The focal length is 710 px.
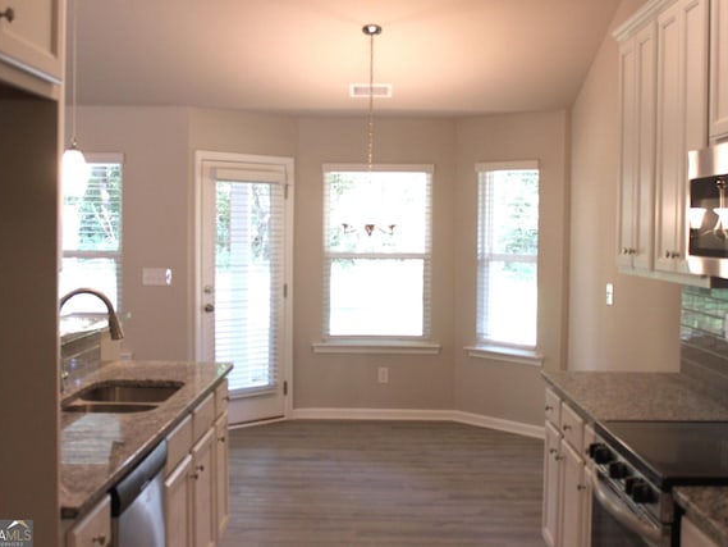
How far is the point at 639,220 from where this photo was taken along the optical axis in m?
2.99

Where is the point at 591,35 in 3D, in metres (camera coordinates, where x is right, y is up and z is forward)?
(1.42, 1.48, 4.44)

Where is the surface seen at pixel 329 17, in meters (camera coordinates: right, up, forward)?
(-0.21, 1.53, 4.26)

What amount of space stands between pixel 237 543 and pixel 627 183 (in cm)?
247

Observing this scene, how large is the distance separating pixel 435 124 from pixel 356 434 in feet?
8.23

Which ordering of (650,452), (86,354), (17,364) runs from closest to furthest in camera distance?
(17,364)
(650,452)
(86,354)

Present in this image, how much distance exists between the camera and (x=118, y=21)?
14.1 feet

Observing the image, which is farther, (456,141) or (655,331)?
(456,141)

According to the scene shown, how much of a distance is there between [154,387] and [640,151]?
7.48ft

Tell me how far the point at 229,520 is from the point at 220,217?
2.42m

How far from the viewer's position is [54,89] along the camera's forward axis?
1.55 m

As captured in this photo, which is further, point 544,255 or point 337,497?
point 544,255

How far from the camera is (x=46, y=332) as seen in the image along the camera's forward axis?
156cm

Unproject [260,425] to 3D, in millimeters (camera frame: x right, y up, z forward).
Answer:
(-807, -1186, 5555)

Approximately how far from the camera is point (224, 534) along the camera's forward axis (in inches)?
139

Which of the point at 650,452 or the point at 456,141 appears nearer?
the point at 650,452

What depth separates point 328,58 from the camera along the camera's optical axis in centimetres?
471

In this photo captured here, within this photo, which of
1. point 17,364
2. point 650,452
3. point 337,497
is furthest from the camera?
point 337,497

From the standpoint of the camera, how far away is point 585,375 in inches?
127

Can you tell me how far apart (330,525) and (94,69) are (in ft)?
10.8

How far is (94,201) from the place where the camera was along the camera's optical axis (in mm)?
5233

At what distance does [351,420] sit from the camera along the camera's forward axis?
5.75m

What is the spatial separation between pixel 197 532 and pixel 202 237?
2.78 meters
